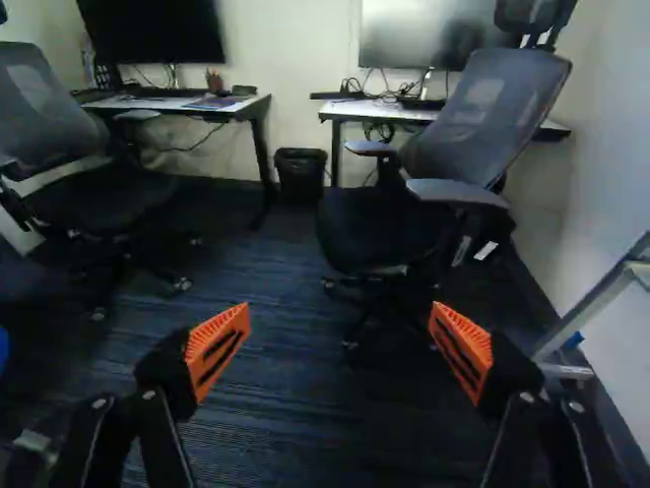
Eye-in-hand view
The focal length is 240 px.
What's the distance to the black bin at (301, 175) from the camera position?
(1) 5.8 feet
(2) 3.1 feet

(1) 5.8 feet

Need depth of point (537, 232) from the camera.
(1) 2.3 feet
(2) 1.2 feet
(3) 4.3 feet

(3) 4.3 feet

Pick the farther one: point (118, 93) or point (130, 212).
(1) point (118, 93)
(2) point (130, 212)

(1) point (118, 93)

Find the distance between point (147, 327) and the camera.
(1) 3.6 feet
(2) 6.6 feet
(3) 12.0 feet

(1) 3.6 feet

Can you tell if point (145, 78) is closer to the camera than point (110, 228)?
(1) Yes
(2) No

(2) No

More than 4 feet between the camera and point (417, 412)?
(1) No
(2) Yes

(1) No

